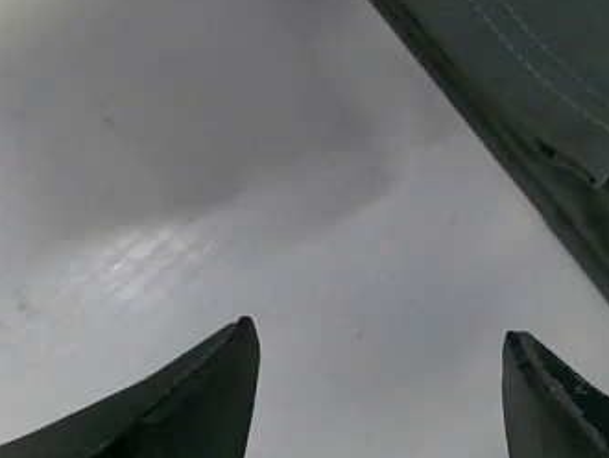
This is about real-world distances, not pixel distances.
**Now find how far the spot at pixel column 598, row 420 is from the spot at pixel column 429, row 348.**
13.0 centimetres

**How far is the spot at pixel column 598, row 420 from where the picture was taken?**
9.0 centimetres

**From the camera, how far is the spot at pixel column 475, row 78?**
18.2 centimetres

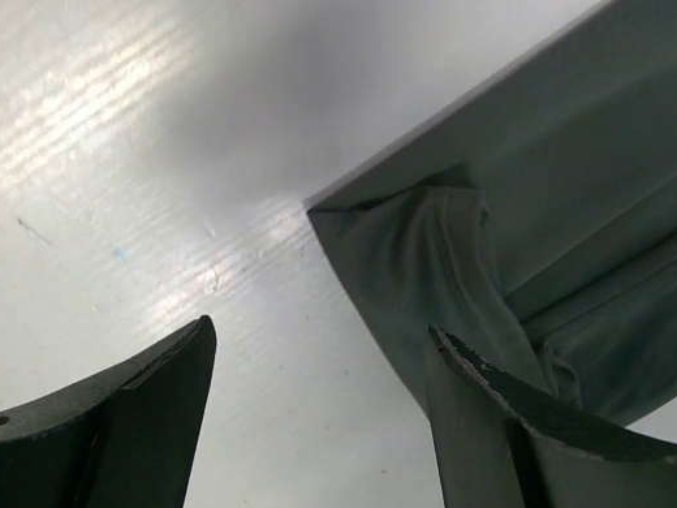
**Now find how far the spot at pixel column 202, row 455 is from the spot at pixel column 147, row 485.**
17.6 centimetres

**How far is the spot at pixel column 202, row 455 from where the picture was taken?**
26.1 centimetres

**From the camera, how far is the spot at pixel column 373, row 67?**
20.5 centimetres

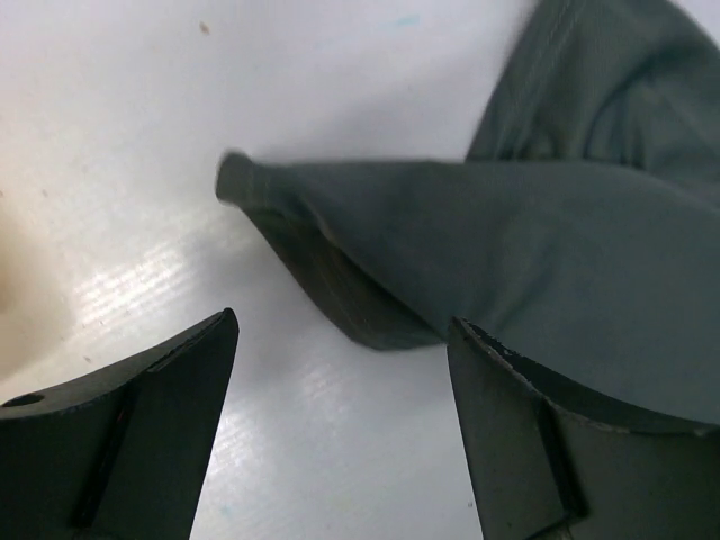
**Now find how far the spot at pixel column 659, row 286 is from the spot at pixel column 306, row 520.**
22.2 centimetres

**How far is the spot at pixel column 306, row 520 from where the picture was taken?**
22.0 centimetres

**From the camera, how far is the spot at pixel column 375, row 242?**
20.1 centimetres

